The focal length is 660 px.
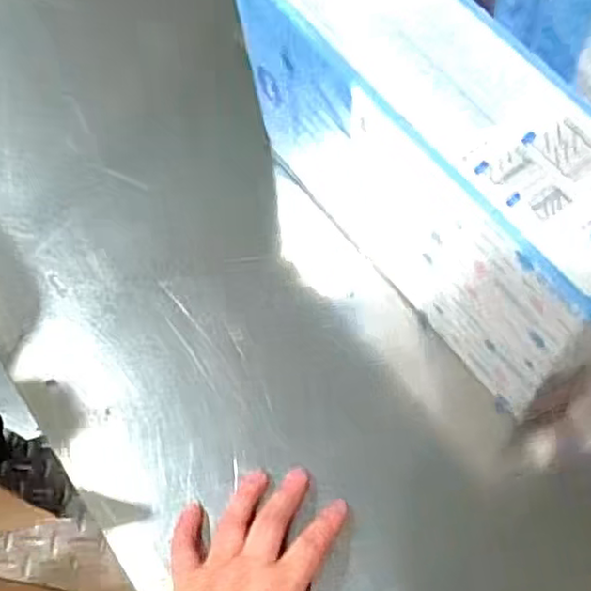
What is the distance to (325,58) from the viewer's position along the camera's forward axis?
0.40m

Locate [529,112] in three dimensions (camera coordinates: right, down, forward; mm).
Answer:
(124, -93, 363)

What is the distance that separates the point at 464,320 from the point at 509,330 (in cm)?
5.0

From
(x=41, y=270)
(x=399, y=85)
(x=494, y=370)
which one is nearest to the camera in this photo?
(x=399, y=85)

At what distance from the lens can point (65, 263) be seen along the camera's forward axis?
53.7cm

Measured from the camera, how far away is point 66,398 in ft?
1.56

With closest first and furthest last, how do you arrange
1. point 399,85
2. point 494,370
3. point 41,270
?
point 399,85
point 494,370
point 41,270

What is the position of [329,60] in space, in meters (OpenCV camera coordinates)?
(0.021, -0.126, 0.402)

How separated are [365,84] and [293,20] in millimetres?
61

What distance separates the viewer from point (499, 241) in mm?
343

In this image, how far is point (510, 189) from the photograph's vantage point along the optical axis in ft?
1.11

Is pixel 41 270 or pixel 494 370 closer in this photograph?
pixel 494 370

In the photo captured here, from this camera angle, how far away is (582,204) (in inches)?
13.09

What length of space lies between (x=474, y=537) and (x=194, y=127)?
1.637 ft

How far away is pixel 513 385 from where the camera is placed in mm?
409

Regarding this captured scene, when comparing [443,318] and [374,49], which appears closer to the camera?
[374,49]

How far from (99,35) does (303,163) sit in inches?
10.74

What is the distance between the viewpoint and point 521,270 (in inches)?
13.15

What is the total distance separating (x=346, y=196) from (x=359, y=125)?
8.9 cm

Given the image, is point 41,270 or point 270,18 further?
point 41,270

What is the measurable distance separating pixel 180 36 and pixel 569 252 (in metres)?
0.47

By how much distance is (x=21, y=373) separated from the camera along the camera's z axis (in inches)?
19.53

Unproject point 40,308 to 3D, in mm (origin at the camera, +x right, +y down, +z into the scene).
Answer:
(-191, 15, 520)
